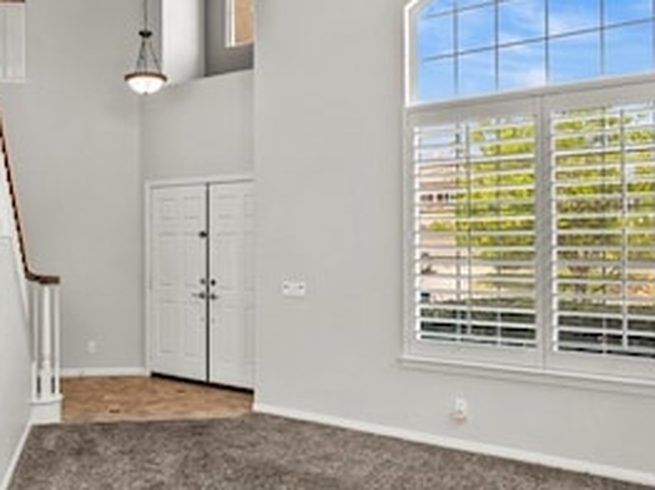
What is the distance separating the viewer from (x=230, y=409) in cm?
567

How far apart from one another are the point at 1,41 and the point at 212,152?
2654 millimetres

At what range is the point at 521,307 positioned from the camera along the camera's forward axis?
464 cm

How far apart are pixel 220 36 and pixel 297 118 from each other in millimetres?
2376

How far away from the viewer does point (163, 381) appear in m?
6.73

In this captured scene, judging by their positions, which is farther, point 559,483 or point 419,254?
point 419,254

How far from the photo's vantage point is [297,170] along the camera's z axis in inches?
213

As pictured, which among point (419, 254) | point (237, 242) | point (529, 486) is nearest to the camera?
point (529, 486)

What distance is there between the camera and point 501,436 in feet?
15.4

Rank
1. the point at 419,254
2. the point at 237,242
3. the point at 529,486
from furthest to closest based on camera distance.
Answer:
1. the point at 237,242
2. the point at 419,254
3. the point at 529,486

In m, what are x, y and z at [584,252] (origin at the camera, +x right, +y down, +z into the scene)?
(1.43, 0.04, 4.40)

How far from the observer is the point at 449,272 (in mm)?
4854

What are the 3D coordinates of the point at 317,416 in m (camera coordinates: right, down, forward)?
(-0.11, 1.31, 5.32)

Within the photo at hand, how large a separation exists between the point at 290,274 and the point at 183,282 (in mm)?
1787

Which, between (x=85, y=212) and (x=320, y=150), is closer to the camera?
(x=320, y=150)

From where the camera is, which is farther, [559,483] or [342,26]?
[342,26]

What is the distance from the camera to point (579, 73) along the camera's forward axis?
14.8 feet

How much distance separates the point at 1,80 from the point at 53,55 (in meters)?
0.61

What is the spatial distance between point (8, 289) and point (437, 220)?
284cm

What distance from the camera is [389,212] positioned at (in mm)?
5049

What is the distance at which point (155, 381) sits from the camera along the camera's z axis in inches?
264

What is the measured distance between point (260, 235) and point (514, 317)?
2001mm

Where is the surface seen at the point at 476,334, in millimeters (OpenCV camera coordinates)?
(919, 584, 4777)
